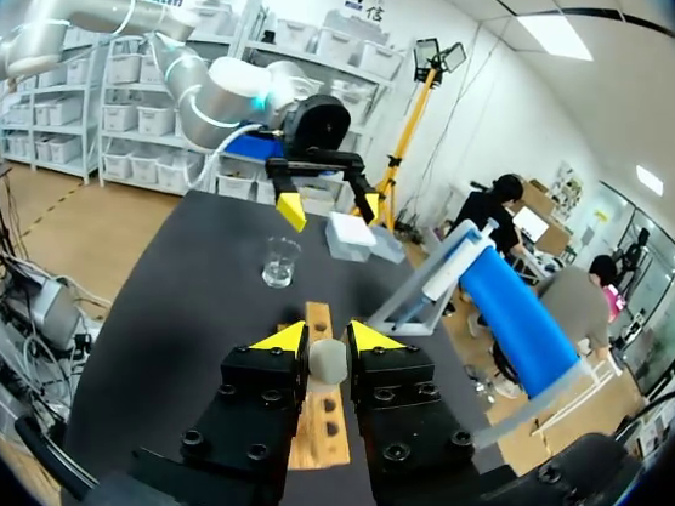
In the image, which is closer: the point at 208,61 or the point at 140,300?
the point at 140,300

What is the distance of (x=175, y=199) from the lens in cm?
187.3

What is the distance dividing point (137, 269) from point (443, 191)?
292.7 centimetres

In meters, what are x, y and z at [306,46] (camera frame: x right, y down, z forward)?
(-0.210, -1.453, 1.375)

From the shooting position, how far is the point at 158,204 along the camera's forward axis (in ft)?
5.695

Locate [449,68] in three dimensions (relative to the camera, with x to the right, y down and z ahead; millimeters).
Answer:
(827, -1296, 1355)

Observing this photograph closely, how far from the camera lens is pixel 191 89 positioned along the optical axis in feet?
1.135

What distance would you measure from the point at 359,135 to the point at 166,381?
2356mm

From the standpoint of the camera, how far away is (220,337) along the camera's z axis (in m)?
0.369

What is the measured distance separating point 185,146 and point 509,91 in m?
3.412

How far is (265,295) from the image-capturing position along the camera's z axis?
18.86 inches

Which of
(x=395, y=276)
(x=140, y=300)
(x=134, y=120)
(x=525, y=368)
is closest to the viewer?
(x=525, y=368)

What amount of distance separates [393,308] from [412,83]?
91.04 inches

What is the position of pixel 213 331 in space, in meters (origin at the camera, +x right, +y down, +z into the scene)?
(-0.202, 0.133, 0.372)

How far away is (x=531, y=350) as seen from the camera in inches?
8.43

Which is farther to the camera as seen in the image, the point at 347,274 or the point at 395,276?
the point at 395,276

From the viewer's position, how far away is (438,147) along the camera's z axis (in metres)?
2.397

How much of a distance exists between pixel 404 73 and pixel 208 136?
89.33 inches

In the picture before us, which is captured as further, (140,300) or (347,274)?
(347,274)

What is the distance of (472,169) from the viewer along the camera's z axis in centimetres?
259.8

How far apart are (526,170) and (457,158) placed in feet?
4.278

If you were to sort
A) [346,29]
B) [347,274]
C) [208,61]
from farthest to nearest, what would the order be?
[346,29] > [208,61] > [347,274]

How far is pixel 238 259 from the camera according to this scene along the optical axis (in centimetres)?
53.2
